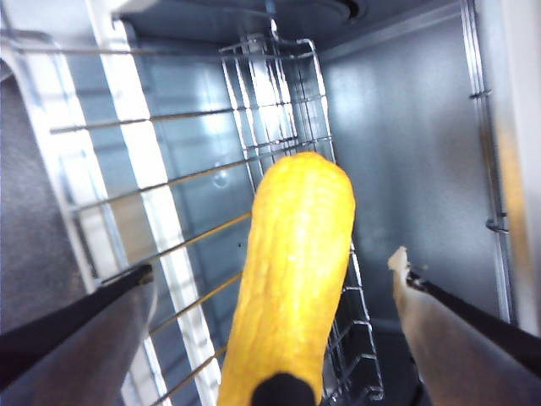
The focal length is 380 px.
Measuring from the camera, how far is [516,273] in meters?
0.155

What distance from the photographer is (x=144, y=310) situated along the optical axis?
11.7 centimetres

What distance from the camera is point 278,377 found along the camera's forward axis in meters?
0.135

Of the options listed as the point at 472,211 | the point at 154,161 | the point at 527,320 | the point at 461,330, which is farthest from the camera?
the point at 472,211

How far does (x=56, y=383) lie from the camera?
0.259 ft

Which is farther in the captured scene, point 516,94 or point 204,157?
point 204,157

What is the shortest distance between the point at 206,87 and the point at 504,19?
0.170 m

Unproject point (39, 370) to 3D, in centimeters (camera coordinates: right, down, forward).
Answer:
(-4.6, 3.3, 7.3)

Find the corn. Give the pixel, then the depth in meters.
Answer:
(297, 271), 0.143 meters

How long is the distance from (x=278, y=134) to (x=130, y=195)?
0.453 ft

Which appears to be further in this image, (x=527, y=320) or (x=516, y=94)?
(x=527, y=320)

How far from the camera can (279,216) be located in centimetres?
14.9

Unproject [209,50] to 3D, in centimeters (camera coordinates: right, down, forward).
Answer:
(-4.2, -9.5, 23.9)

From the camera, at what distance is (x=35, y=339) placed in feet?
0.264

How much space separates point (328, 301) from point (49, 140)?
13.3 centimetres

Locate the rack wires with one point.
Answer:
(168, 182)

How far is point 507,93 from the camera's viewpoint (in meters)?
0.130

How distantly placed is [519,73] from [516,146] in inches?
0.99

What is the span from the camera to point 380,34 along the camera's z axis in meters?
0.272
